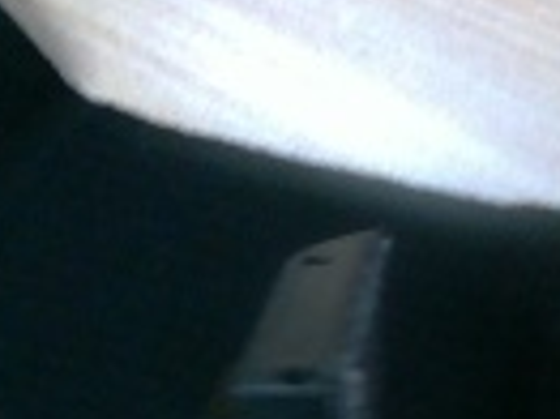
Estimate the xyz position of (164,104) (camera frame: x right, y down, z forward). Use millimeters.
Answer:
(-20, -18, 174)

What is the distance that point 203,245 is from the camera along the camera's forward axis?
0.146m

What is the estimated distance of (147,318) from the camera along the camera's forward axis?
0.452 feet

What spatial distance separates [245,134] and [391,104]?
26mm

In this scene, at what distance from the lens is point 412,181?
15.4 cm

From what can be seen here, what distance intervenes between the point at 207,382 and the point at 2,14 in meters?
0.094

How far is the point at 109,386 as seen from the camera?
0.131 meters

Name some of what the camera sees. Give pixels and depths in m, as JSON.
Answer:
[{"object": "cuff", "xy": [468, 404], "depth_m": 0.114}]

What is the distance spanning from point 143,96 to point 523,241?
0.079 meters

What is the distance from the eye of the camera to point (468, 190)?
0.151 meters

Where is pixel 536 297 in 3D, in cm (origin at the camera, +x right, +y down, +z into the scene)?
(3.5, 1.2, 12.1)

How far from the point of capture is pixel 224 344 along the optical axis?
0.131 metres

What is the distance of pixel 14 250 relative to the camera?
15.4 centimetres

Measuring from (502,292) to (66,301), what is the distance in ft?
0.212

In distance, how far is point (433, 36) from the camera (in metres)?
0.167

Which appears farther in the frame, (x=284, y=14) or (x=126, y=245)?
(x=284, y=14)
